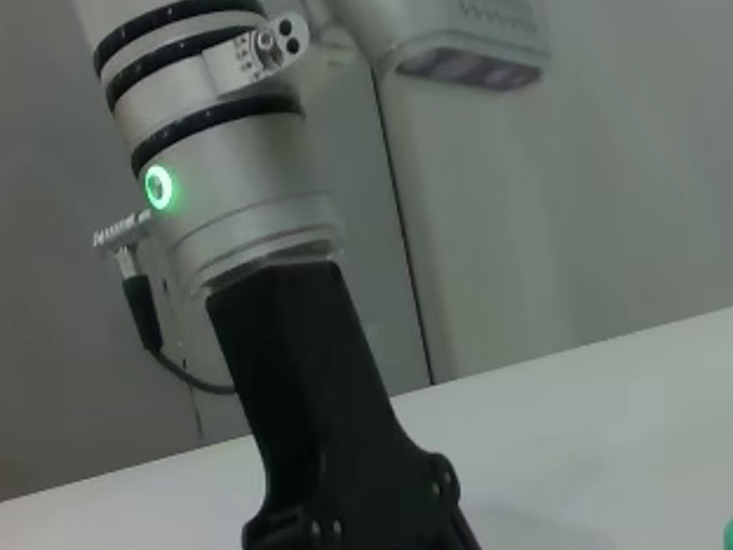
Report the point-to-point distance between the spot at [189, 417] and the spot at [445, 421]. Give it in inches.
~44.6 in
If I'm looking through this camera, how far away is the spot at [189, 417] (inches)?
~71.9 in
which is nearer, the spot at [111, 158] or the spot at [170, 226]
the spot at [170, 226]
